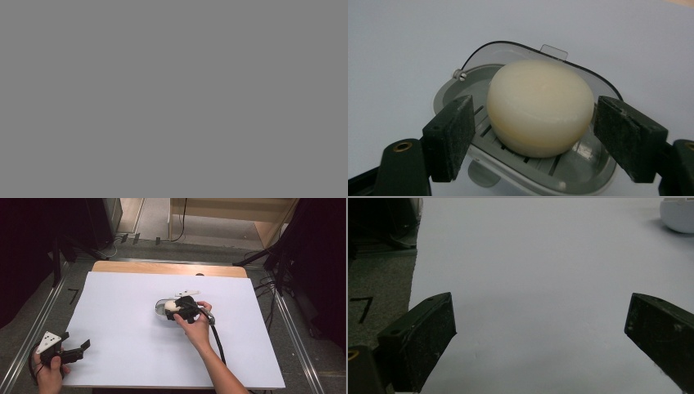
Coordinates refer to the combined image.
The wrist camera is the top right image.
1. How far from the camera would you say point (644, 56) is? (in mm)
Roughly 187 millimeters.
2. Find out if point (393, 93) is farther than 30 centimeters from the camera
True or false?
False.
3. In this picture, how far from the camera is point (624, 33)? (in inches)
Roughly 8 inches.
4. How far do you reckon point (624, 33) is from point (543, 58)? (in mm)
Roughly 138 millimeters.
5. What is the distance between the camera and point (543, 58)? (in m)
Roughly 0.13 meters.
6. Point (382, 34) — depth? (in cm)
Roughly 25 centimeters.
